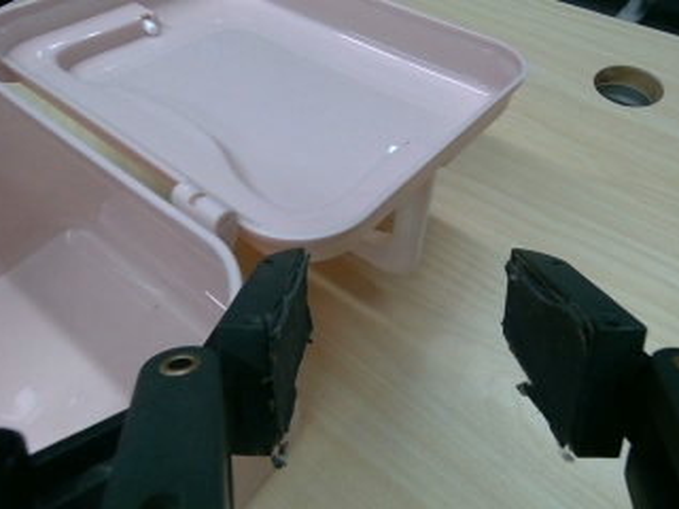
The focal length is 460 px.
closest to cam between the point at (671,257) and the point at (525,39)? the point at (671,257)
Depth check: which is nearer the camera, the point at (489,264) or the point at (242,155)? the point at (242,155)
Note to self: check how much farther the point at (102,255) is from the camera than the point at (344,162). 9.4 centimetres
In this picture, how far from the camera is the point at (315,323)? 25.1 centimetres
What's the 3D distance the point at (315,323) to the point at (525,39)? 30.2 centimetres
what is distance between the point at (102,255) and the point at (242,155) 14.4 centimetres
